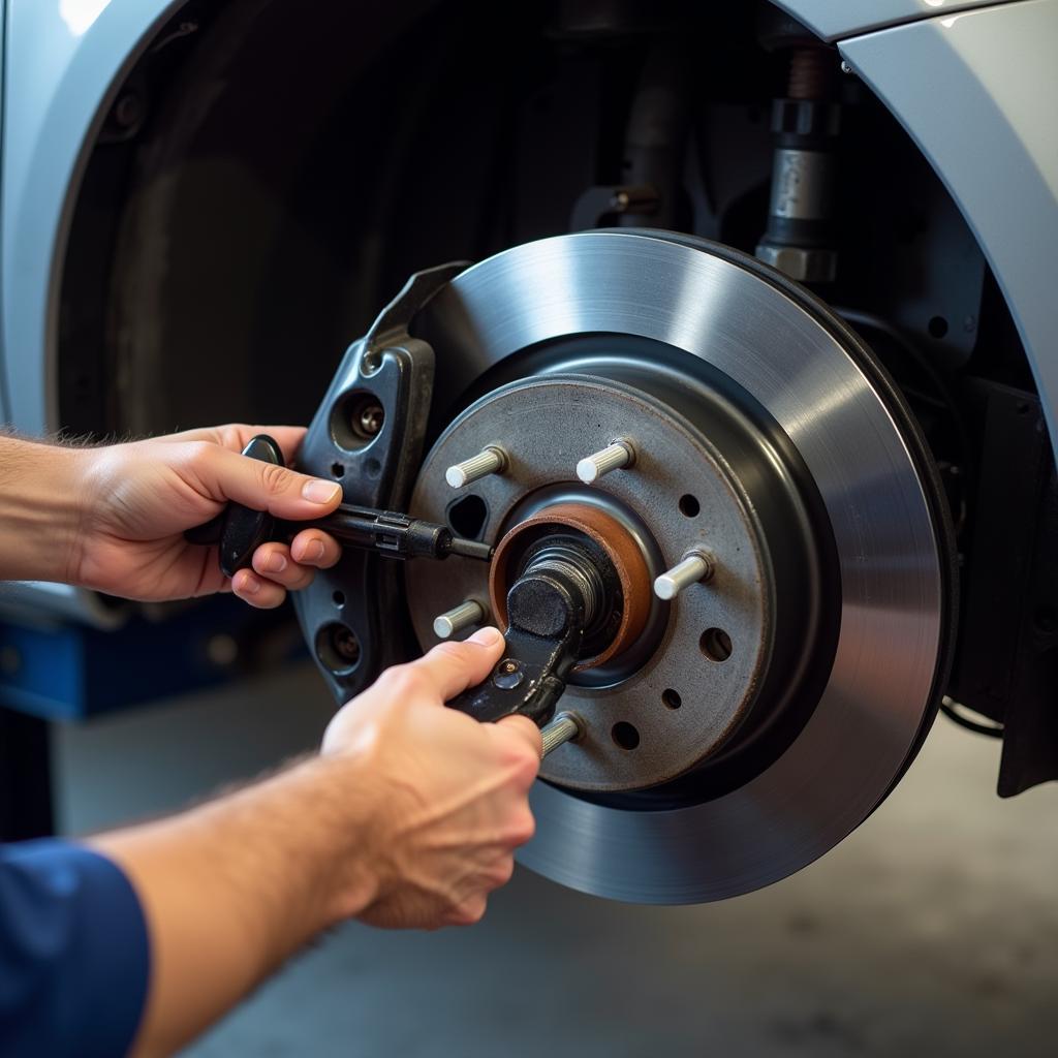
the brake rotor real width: 11.4 inches
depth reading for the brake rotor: 34.6 inches
